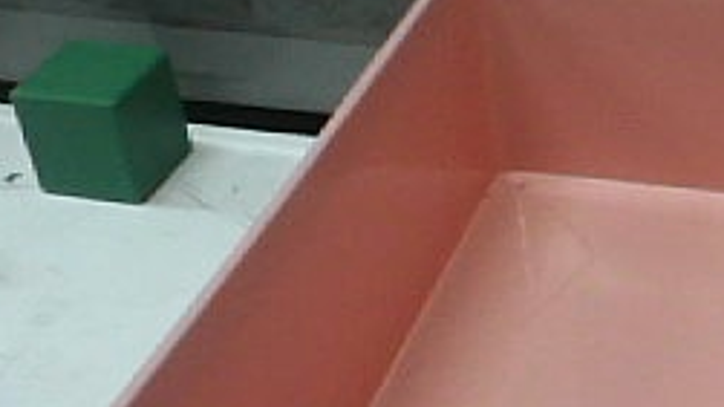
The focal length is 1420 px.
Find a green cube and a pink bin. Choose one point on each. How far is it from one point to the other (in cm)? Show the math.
Green cube: pixel (99, 111), depth ~ 58.3 cm
Pink bin: pixel (702, 261), depth ~ 55.9 cm
Offset in the image plane ~ 25.2 cm
Depth offset = 58.3 - 55.9 = 2.4 cm
Straight-line distance = sqrt(offset in the image plane**2 + depth offset**2) = sqrt(25.2**2 + 2.4**2) = 25.3 cm
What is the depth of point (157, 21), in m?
0.63
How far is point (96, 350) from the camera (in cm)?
53.3
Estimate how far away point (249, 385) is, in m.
0.41
